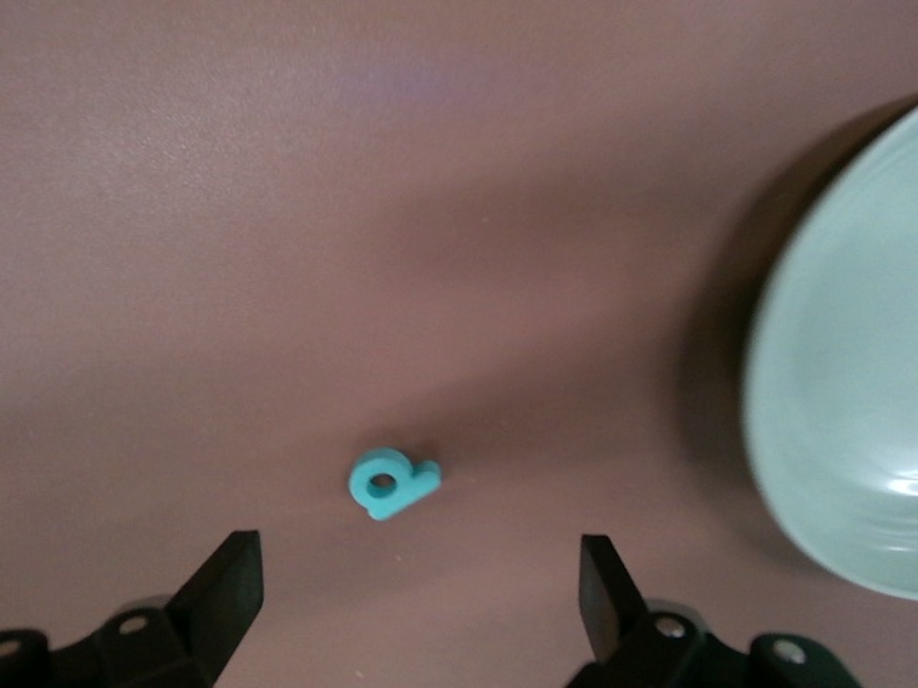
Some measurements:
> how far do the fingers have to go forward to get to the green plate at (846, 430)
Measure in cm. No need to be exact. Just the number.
5
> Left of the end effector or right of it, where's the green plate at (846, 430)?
right
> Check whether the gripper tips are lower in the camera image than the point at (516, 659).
no
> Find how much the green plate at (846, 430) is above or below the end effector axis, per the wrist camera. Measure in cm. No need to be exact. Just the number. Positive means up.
2
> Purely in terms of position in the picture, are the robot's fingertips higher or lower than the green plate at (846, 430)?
lower
